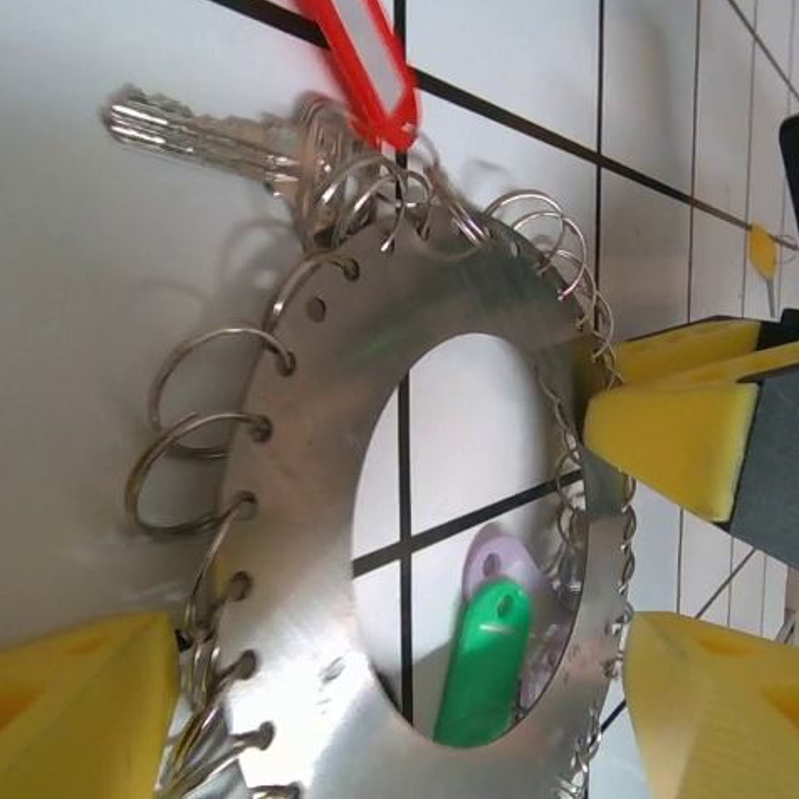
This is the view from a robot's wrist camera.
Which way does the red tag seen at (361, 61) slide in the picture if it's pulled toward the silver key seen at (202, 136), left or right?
left
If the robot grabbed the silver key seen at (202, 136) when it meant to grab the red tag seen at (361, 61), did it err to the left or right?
left
